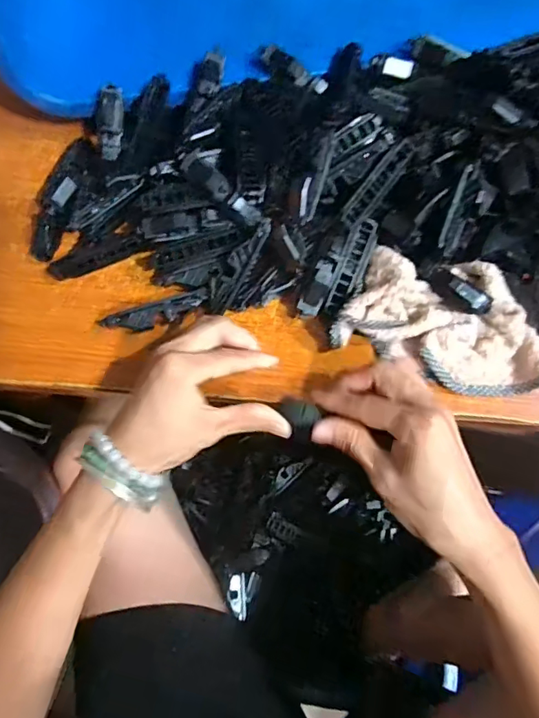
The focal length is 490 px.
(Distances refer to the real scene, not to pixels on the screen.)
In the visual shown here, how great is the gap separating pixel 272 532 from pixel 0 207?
1.596 ft

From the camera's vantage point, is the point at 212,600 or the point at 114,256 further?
the point at 212,600

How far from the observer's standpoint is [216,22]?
570mm

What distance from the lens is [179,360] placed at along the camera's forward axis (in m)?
0.302

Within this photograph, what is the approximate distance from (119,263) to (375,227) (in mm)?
201

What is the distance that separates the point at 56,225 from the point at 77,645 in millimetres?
361

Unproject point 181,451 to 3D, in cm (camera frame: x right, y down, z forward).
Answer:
(-5.4, 5.6, 30.4)

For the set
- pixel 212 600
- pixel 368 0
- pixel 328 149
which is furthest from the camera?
pixel 368 0

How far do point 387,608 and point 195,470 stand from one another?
27.9 centimetres

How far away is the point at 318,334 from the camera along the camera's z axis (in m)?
0.379

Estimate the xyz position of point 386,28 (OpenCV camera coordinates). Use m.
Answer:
(0.149, -0.422, 0.615)

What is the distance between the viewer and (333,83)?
0.371m

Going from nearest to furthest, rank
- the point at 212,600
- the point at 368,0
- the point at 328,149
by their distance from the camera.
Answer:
the point at 328,149 < the point at 212,600 < the point at 368,0

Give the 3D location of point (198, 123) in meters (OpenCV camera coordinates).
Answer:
(-0.053, -0.174, 0.352)

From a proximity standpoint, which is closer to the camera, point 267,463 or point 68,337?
point 68,337

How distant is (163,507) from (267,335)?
0.221 metres

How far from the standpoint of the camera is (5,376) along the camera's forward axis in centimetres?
35.6

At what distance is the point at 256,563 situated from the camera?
63.0cm

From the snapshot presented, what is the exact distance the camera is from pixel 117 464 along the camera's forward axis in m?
0.292

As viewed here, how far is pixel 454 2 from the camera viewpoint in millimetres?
583

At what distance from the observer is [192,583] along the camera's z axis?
1.564 feet

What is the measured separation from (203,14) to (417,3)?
0.865ft

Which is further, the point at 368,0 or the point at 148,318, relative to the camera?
the point at 368,0
